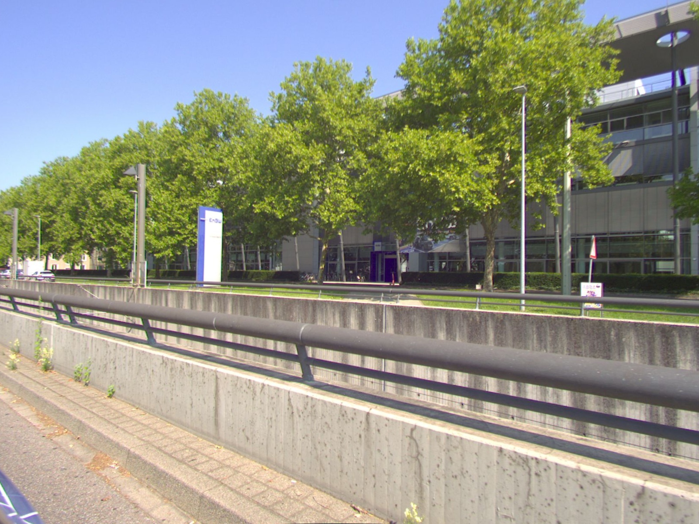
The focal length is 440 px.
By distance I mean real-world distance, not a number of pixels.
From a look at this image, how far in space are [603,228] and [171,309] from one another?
3689 cm

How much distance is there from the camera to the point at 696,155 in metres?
34.2

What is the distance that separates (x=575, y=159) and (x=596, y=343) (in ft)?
62.4

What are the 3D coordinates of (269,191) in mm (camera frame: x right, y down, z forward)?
(-5655, -4814, 30515)

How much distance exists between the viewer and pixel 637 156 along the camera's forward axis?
37.9 meters

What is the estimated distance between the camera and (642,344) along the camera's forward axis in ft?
26.6

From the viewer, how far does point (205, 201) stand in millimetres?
35889

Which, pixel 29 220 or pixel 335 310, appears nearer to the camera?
pixel 335 310

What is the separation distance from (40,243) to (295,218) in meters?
57.3

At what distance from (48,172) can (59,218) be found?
26.7 feet

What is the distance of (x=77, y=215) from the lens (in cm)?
5833

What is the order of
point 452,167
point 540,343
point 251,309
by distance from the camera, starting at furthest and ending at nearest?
point 452,167 → point 251,309 → point 540,343

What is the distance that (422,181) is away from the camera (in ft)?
65.0

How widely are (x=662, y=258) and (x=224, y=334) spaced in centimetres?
3668

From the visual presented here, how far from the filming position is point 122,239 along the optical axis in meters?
46.9

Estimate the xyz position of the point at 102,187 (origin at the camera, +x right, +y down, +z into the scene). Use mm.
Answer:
(-26477, -7807, 46015)

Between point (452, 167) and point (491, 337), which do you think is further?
point (452, 167)

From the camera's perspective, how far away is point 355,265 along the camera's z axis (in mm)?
57226

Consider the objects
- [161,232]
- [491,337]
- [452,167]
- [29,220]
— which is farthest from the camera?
[29,220]

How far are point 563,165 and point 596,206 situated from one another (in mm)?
16074

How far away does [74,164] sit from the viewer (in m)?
67.3

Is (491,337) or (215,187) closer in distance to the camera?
(491,337)

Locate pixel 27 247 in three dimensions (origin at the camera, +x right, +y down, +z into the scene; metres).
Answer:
(-48.90, -2.11, 64.86)
